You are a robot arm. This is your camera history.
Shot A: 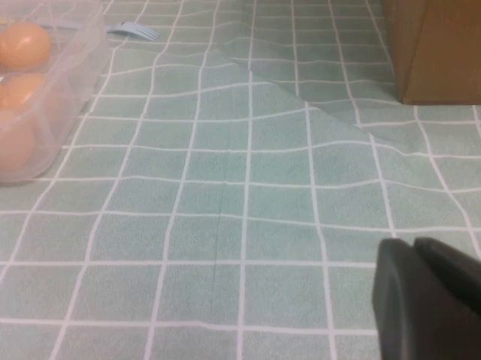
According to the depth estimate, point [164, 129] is 38.2cm from the camera.
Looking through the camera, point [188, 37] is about 51.3cm away.
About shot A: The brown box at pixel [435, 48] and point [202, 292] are 26.5cm apart.
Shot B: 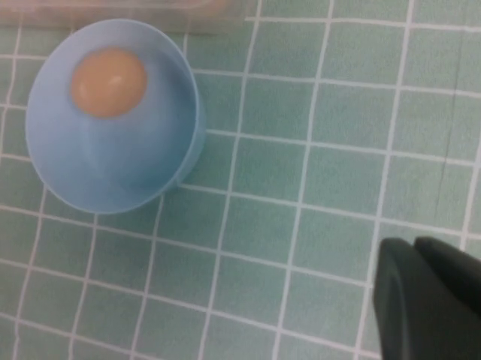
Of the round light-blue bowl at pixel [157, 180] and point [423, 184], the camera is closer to point [423, 184].
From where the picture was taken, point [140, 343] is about 31.4cm away.
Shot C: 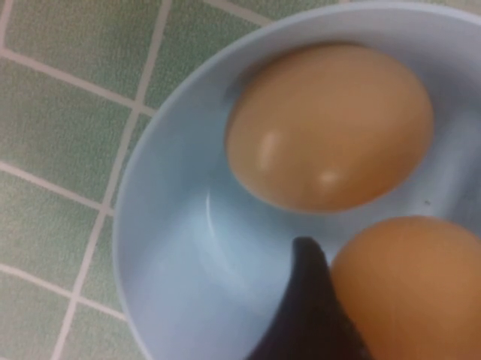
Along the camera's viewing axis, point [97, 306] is 17.8cm out.
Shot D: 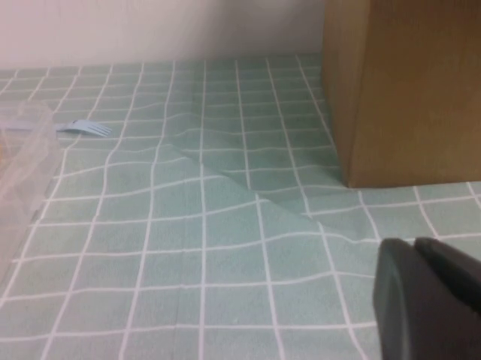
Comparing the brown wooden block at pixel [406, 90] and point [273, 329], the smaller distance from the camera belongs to point [273, 329].
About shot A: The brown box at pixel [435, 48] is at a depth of 36.0cm.
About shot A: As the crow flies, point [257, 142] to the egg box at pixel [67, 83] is 15.5cm.
